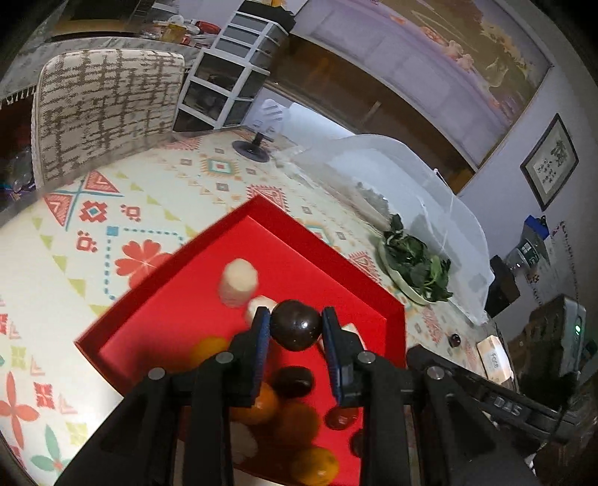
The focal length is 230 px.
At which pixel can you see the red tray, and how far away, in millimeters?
[209, 261], 199 millimeters

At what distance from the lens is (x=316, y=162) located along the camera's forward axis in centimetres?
45.2

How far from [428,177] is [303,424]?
59.6 centimetres

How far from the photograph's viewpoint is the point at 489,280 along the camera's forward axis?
1.588 ft

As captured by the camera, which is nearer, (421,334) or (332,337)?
(332,337)

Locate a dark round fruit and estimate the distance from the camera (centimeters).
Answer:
(295, 325), 11.4 centimeters

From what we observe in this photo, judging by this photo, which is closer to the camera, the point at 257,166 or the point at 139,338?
the point at 139,338

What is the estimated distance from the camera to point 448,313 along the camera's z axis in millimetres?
455

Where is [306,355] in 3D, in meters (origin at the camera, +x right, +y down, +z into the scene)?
(0.008, 0.090, 0.189)

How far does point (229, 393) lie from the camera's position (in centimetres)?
6.5

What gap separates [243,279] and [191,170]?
204 millimetres

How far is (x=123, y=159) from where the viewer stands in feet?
0.715

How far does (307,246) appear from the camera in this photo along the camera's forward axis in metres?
0.271

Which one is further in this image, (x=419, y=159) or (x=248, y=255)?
(x=419, y=159)

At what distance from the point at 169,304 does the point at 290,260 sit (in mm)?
146

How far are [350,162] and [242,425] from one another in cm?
49.4

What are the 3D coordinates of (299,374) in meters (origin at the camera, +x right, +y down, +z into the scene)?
(0.002, 0.088, 0.150)

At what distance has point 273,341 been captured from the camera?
0.598ft

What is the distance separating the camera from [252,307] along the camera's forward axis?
0.173 meters
